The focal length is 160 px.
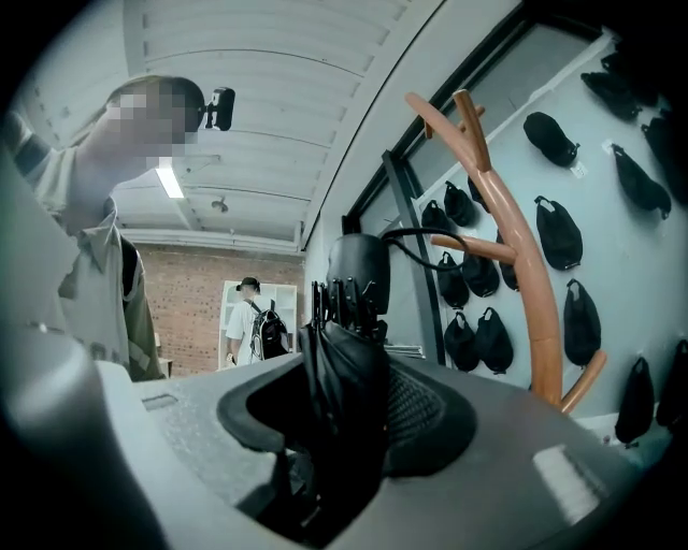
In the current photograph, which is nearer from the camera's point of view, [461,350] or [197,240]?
[461,350]

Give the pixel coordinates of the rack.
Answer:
(527,259)

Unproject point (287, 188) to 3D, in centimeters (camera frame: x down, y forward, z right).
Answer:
(-102.8, 175.0, -67.5)

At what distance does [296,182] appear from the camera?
168.2cm

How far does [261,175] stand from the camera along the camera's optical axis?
1.52m

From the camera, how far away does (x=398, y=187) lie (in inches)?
38.47

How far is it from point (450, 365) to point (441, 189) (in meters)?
0.93

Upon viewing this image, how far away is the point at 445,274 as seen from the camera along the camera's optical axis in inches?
26.41

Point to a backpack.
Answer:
[272, 332]

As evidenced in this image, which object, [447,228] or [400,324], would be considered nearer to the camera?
[447,228]

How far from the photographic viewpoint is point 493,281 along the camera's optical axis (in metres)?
0.52

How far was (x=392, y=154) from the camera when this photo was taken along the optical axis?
1.11m

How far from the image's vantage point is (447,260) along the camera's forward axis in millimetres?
706

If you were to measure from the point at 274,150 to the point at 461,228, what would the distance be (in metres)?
1.69

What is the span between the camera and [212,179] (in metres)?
1.41

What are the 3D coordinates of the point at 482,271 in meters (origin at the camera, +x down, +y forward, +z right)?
(-0.014, 0.531, 0.544)

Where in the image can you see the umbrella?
(344, 356)

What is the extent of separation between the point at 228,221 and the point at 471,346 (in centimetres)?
300.1

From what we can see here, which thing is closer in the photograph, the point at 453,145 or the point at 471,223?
the point at 453,145

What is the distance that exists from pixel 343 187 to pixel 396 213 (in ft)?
1.98
